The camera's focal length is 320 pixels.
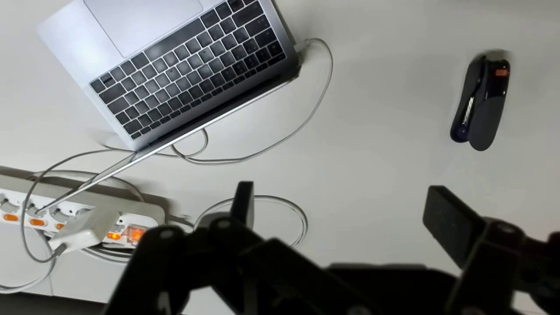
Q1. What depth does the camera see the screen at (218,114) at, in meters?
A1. 0.438 m.

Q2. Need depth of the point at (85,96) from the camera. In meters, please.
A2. 0.491 m.

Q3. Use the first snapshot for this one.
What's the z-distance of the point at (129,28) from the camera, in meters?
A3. 0.443 m.

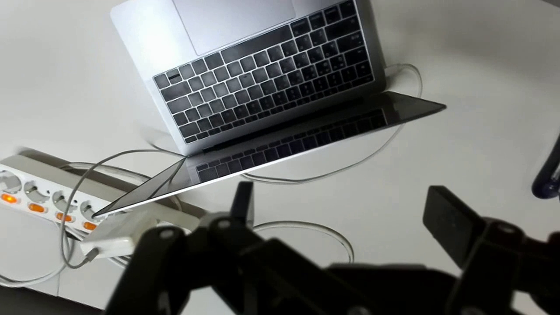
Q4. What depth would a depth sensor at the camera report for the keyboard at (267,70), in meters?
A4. 0.421 m.

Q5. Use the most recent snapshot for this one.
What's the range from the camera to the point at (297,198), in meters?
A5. 0.507 m.

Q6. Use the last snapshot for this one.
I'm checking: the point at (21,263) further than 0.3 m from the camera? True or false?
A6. True.

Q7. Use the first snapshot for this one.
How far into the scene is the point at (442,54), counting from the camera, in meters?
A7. 0.464 m.

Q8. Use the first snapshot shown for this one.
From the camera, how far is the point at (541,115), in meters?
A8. 0.509 m.

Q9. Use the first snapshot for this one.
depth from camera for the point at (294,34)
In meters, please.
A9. 0.452 m.

